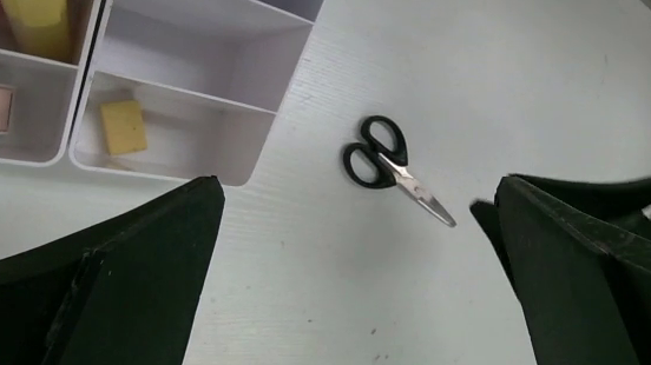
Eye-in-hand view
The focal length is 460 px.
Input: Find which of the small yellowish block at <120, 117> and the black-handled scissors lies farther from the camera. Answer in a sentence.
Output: Between the small yellowish block at <120, 117> and the black-handled scissors, the more distant from the lens is the black-handled scissors.
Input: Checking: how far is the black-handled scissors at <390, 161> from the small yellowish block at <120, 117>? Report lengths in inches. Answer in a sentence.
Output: The Euclidean distance from the black-handled scissors at <390, 161> to the small yellowish block at <120, 117> measures 8.7 inches.
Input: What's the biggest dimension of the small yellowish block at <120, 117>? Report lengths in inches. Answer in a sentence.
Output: The real-world length of the small yellowish block at <120, 117> comes to approximately 1.3 inches.
